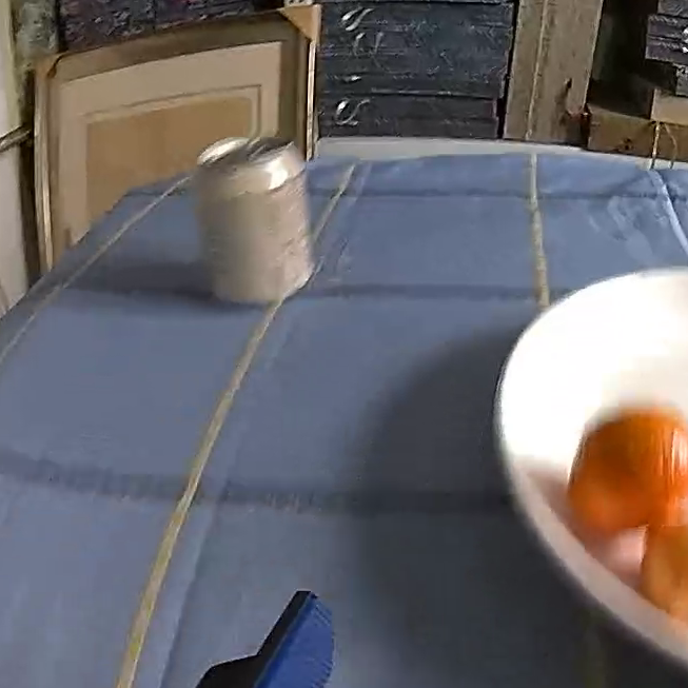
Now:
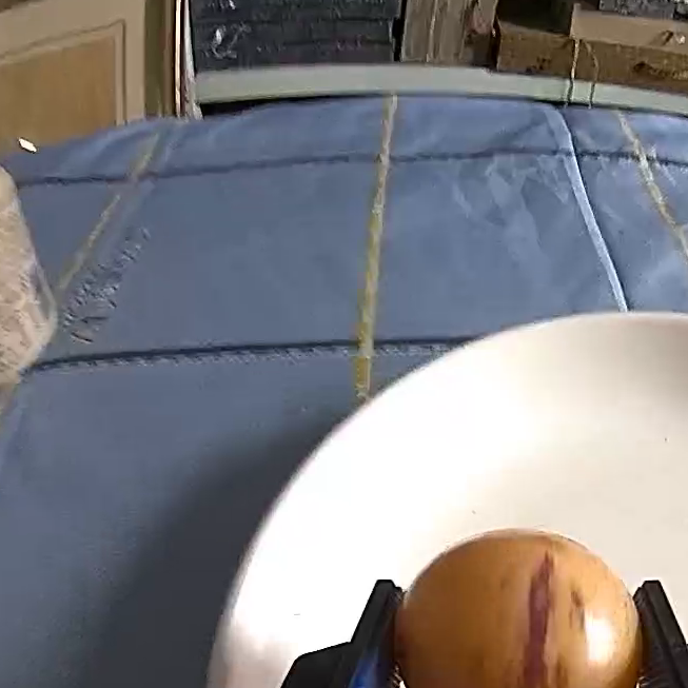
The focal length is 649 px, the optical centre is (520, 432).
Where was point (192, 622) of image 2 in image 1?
[448, 427]
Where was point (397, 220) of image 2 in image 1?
[550, 233]
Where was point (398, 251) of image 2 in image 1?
[554, 249]
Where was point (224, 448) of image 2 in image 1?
[457, 339]
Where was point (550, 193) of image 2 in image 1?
[654, 222]
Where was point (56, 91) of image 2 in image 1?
[193, 140]
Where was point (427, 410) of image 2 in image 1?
[599, 306]
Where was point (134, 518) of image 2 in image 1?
[398, 370]
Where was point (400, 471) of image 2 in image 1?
[586, 334]
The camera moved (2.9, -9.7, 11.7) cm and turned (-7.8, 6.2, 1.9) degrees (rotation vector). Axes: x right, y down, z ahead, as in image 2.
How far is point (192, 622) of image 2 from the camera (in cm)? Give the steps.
In image 1: (448, 427)
Lens distortion: too large to triangulate
Depth: about 16.2 cm
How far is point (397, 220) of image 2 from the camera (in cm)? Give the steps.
In image 1: (550, 233)
Lens distortion: too large to triangulate
Depth: about 30.6 cm
